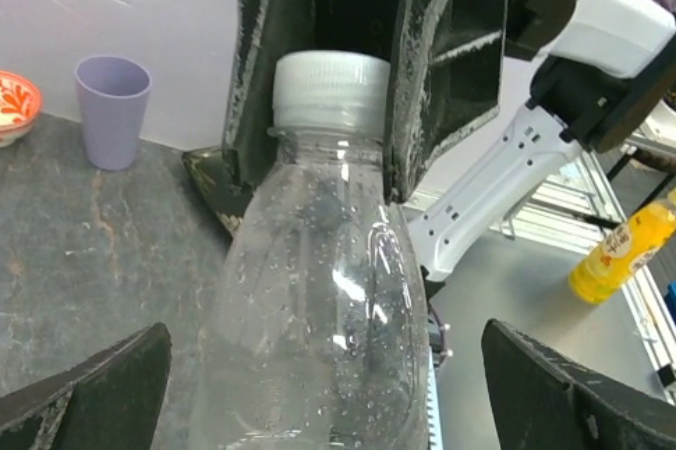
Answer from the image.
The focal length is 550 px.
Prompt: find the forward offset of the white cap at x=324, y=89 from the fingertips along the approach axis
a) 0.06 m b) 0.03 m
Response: b)

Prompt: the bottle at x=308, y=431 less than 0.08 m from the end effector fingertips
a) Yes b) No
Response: a)

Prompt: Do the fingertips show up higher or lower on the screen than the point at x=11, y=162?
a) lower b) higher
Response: a)

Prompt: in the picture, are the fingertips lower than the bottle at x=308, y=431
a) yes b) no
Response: b)

